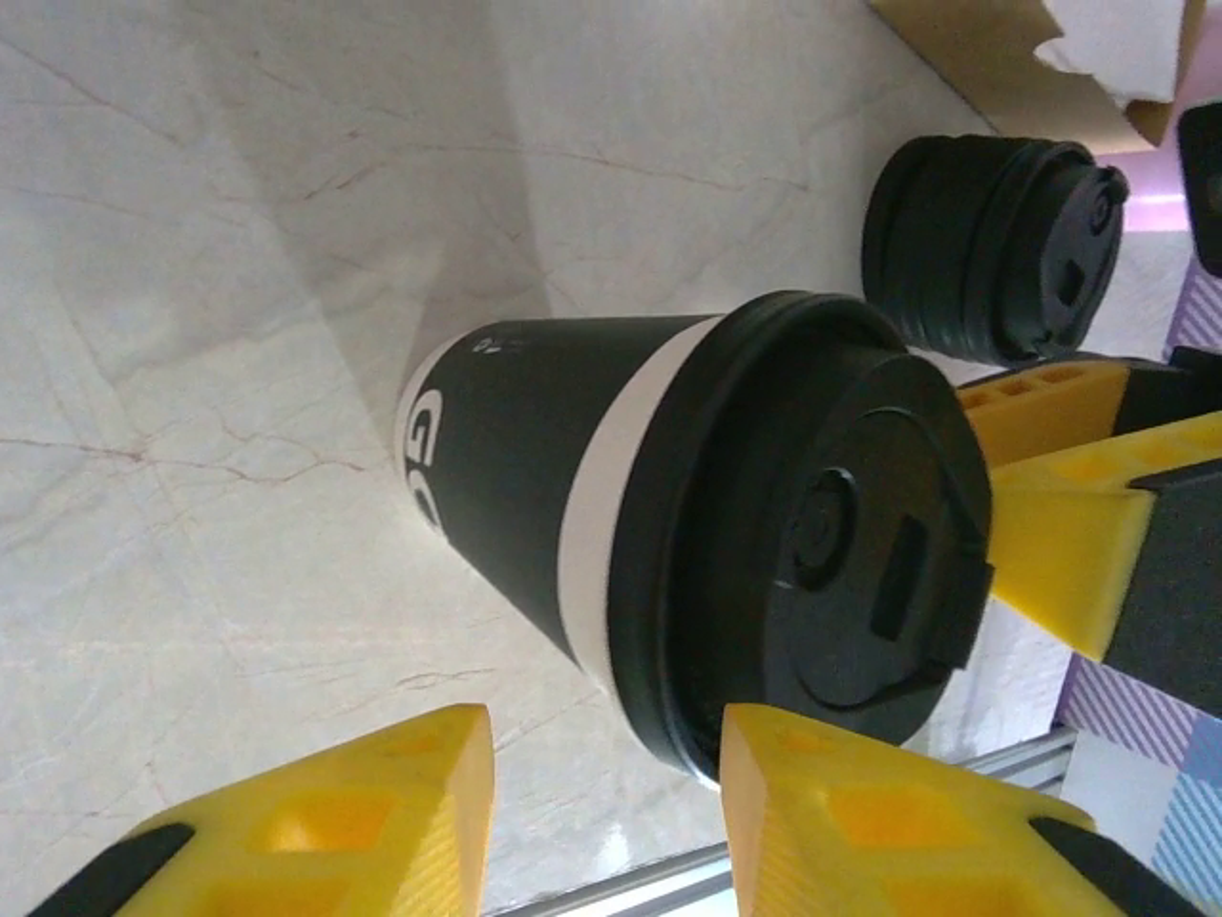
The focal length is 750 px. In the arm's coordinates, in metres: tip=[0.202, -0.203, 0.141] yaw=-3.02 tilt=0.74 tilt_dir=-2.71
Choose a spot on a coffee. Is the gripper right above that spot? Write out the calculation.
Coffee: pixel (631, 516)
Spot straight below the gripper: (272, 512)
Gap right in the picture ~ 0.018 m
Gap up in the picture ~ 0.022 m
Picture right, in the arm's axes = (cos(yaw), sin(yaw)) = (cos(-3.02), sin(-3.02)) = (-0.993, -0.121)
Picture up, in the arm's axes = (-sin(yaw), cos(yaw)) = (0.121, -0.993)
Move = gap right * picture right + gap up * picture up = 0.018 * (-0.993, -0.121) + 0.022 * (0.121, -0.993) = (-0.015, -0.024) m
Target = tip + move = (0.202, -0.203) + (-0.015, -0.024) = (0.187, -0.227) m
Distance to move = sqrt((-0.015)**2 + (-0.024)**2) = 0.028 m
Lined up (within 0.02 m)? 0.028 >= 0.02, so no
